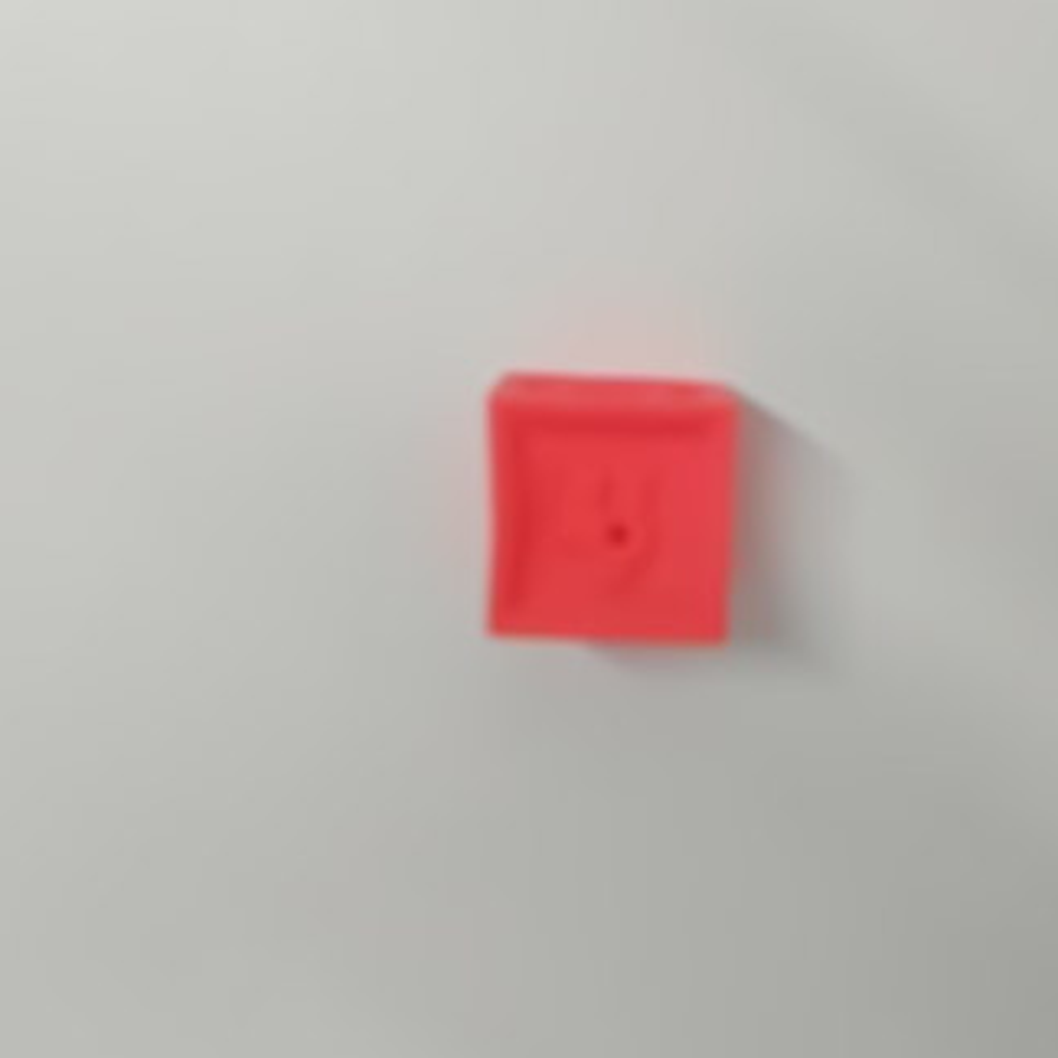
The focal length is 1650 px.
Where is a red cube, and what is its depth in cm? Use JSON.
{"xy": [609, 468], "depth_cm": 35.8}
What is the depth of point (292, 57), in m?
0.375
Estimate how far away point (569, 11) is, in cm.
37.3
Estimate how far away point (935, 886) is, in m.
0.432
